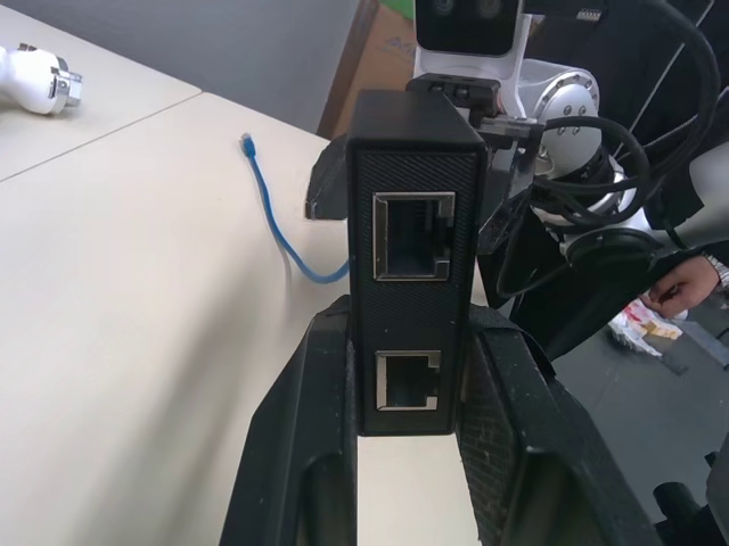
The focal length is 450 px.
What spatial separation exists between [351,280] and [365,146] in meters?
0.02

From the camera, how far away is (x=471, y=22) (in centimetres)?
17.0

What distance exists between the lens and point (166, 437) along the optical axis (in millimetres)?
209

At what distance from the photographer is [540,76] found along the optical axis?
0.26 metres

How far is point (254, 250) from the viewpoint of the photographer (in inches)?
14.07

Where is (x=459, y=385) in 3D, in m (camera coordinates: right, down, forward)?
(0.017, 0.020, 0.081)

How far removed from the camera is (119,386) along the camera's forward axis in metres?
0.22

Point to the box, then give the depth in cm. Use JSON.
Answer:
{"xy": [414, 226], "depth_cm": 7.3}

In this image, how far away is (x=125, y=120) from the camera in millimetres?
453

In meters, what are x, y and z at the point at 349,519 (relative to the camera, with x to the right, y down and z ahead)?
(-0.002, 0.035, 0.063)

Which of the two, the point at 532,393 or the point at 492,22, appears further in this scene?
the point at 492,22

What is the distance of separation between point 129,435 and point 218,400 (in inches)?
1.78

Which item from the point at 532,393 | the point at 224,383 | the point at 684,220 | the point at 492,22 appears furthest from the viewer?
the point at 684,220

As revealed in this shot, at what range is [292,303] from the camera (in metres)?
0.32

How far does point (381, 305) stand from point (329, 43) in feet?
2.89

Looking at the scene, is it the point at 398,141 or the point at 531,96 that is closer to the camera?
the point at 398,141

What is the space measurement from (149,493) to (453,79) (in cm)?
21.8

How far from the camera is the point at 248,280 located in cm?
32.5
